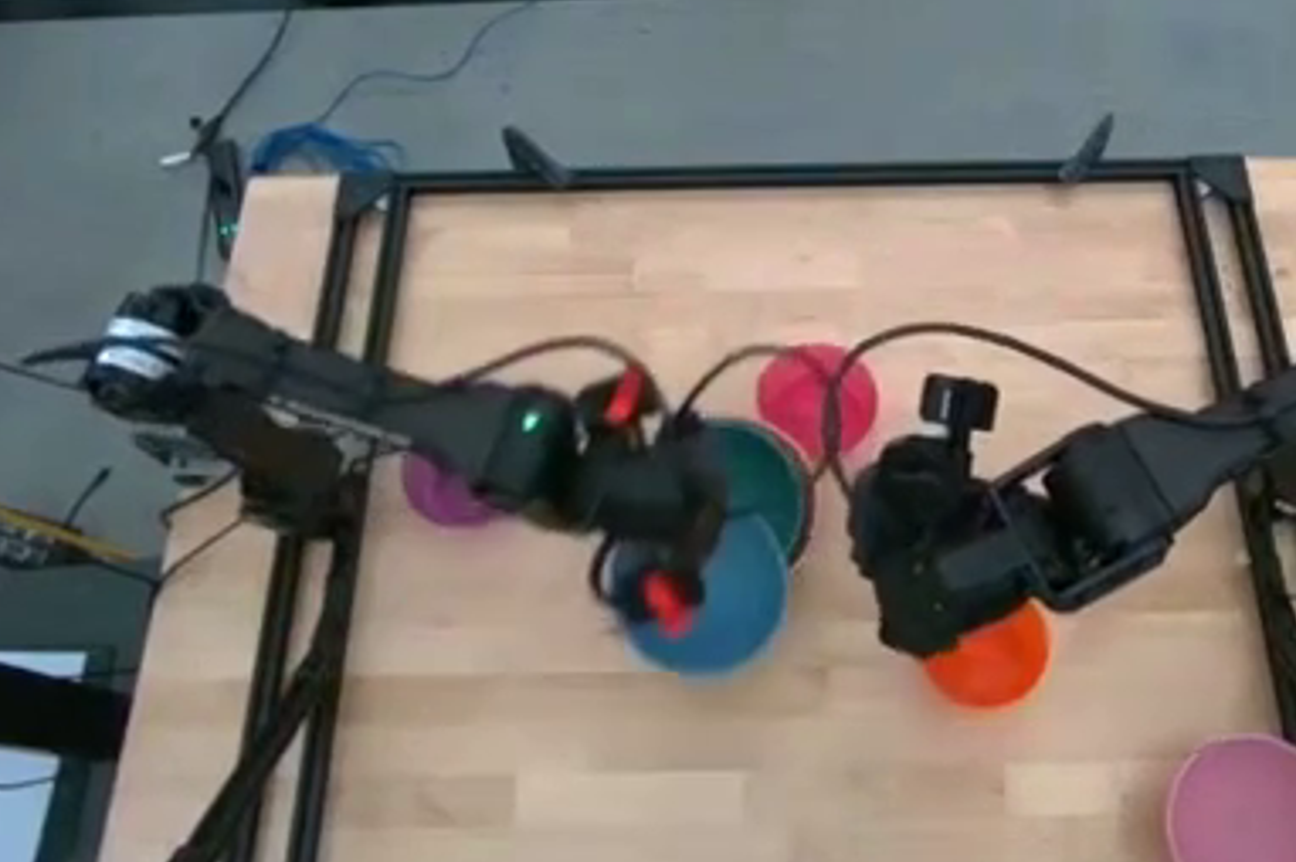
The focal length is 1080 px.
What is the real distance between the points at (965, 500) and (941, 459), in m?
0.07
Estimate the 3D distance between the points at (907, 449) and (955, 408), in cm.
4.6
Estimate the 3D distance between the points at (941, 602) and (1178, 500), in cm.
13.5
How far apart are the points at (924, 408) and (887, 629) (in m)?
0.15
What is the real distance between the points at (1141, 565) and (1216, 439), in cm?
8.3
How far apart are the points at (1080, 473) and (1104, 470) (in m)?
0.01
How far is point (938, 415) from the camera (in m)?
0.70
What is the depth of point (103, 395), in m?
0.67
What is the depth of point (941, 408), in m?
0.70
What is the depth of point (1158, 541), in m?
0.56
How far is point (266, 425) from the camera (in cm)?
83.1
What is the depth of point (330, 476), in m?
0.93
